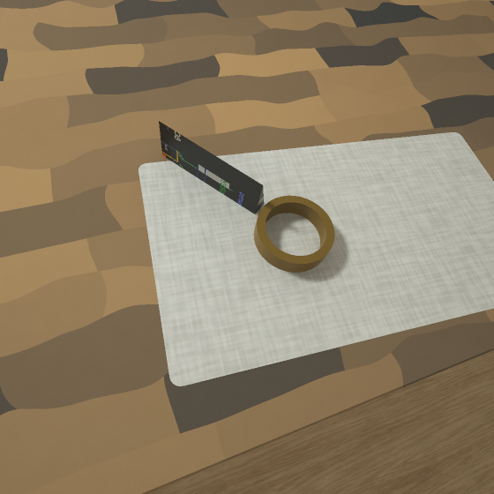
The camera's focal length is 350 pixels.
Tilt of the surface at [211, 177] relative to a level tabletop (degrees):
90 deg
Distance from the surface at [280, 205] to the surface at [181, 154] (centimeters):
15 cm
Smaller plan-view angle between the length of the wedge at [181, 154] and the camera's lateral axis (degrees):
34 deg
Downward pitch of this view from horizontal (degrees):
61 deg
